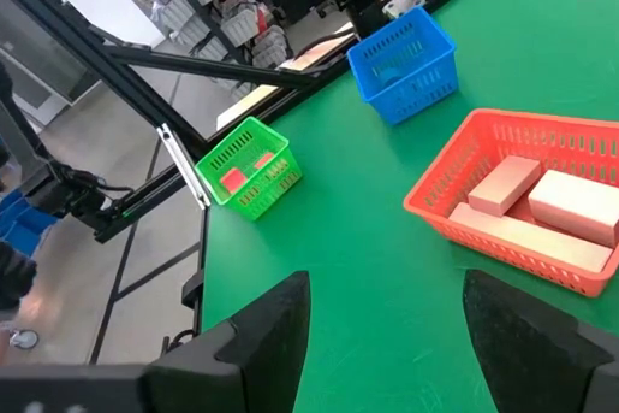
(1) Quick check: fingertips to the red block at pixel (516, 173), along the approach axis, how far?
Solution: Approx. 209 millimetres
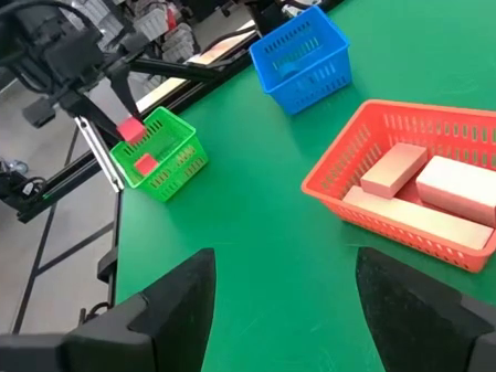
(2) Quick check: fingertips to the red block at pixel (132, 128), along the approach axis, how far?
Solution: Approx. 389 millimetres
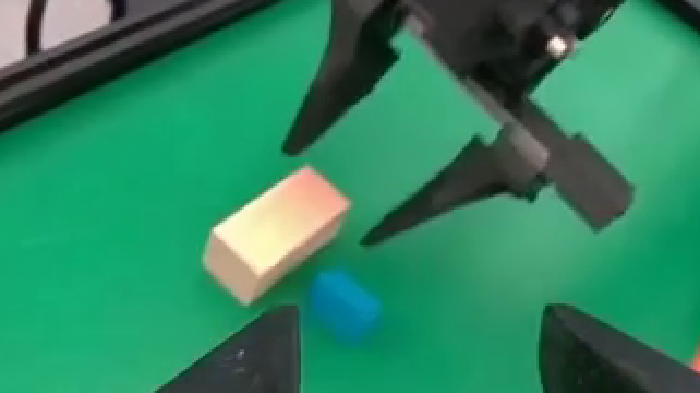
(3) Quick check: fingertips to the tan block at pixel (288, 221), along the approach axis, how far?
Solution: Approx. 199 millimetres
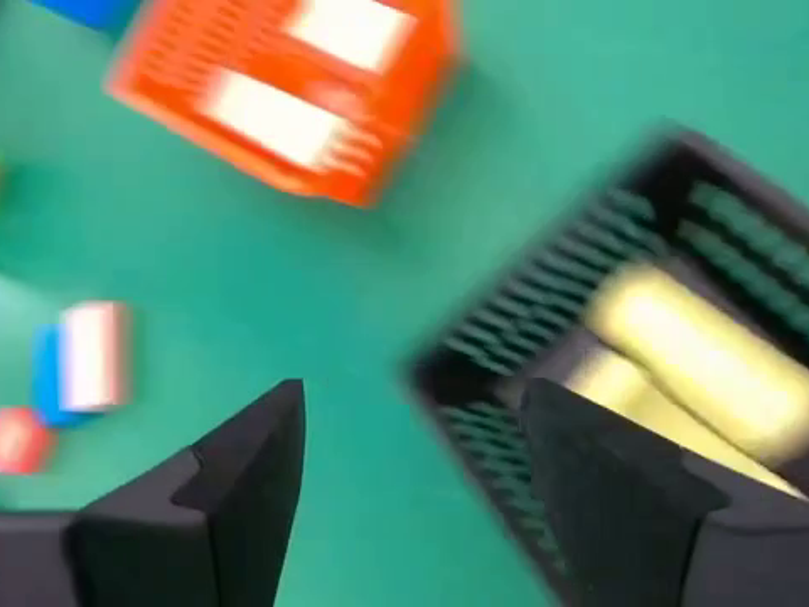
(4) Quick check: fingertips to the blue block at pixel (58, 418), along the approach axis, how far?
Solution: Approx. 177 millimetres
